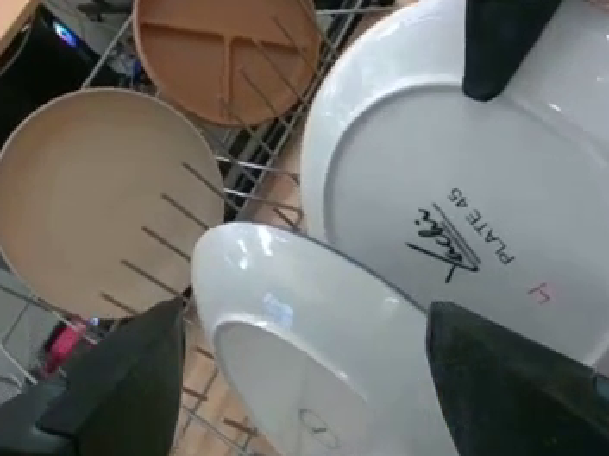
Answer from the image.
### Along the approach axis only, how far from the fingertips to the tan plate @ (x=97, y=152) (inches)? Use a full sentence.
The gripper's remaining advance to be level with the tan plate @ (x=97, y=152) is 14.8in.

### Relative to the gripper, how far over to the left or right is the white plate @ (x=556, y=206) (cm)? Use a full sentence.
The arm's lateral step to align the jaws with the white plate @ (x=556, y=206) is 9.4cm to the right.

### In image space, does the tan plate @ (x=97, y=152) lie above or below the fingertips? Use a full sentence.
In the image, the tan plate @ (x=97, y=152) is above the fingertips.

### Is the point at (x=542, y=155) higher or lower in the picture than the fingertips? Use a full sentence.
The point at (x=542, y=155) is higher in the picture.

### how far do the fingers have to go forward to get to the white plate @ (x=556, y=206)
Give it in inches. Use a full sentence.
To be level with the white plate @ (x=556, y=206), the gripper must still advance 3.5in.

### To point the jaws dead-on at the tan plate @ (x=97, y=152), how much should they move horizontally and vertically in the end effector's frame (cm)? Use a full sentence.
The in-plane displacement from the gripper axis to the tan plate @ (x=97, y=152) amounts to 14.9cm to the left and 4.9cm down.

